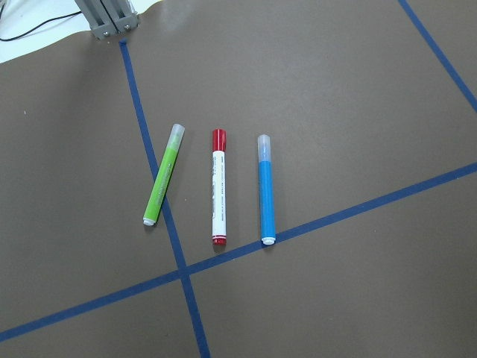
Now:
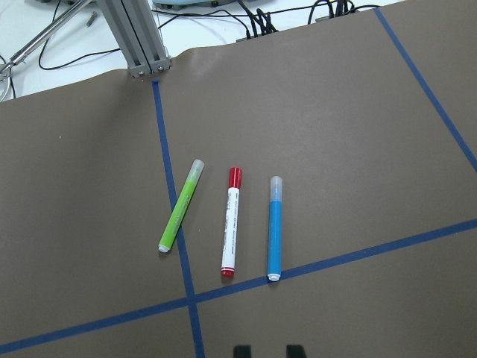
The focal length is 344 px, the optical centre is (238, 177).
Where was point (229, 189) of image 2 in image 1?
[214, 153]
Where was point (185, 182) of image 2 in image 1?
[166, 149]
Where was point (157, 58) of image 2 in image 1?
[122, 15]
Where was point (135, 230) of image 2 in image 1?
[117, 205]
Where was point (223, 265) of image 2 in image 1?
[214, 233]
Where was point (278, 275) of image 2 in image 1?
[273, 238]
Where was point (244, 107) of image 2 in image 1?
[223, 62]
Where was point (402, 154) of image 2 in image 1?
[397, 99]
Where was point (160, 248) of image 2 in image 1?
[145, 222]
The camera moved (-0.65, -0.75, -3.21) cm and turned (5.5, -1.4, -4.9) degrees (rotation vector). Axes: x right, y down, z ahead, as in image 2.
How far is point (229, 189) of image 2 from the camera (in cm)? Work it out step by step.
In image 1: (214, 153)
Lens distortion: small
Corrected for the turn = (214, 153) rotated by (-5.5, 1.4, 4.9) degrees = (223, 184)
Shift in x = 223 − 229 = -6 px, too small to triangulate
Estimated depth ≈ 45.5 cm
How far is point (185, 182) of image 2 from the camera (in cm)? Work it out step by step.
In image 1: (166, 149)
Lens distortion: small
Corrected for the turn = (166, 149) rotated by (-5.5, 1.4, 4.9) degrees = (176, 176)
Shift in x = 176 − 185 = -9 px, too small to triangulate
Estimated depth ≈ 47.0 cm
